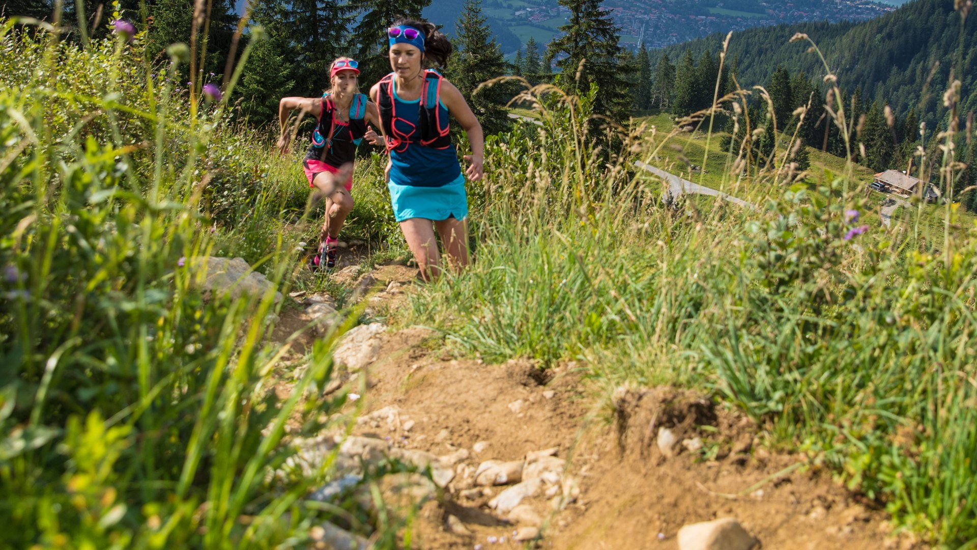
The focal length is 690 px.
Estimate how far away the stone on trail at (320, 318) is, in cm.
463.3
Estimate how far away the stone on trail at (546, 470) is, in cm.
261.7
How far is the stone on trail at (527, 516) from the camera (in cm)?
236.5
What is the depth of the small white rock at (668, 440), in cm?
246.5
